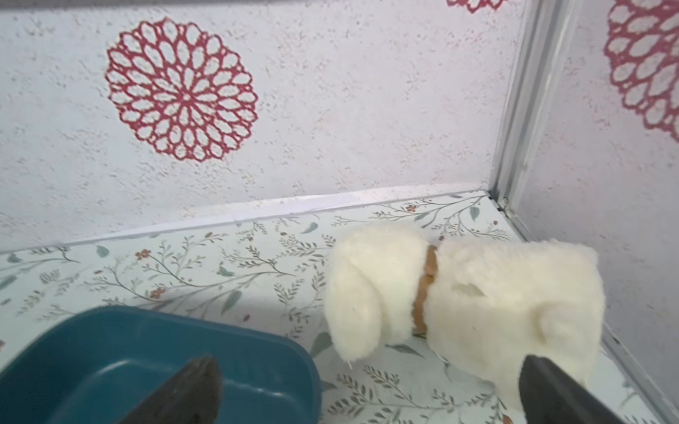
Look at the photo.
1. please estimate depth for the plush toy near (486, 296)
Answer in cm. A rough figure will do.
23 cm
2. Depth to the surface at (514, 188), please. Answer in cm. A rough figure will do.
50 cm
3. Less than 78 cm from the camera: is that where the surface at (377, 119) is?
Yes
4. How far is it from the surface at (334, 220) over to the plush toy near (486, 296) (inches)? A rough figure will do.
11 in
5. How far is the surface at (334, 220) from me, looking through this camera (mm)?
482 mm
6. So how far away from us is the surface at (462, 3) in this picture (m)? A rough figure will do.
0.38 m
